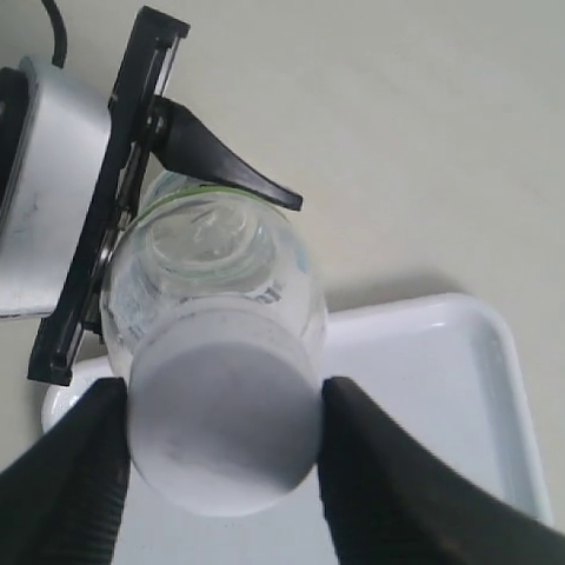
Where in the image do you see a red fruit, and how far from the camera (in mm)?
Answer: Not in this picture
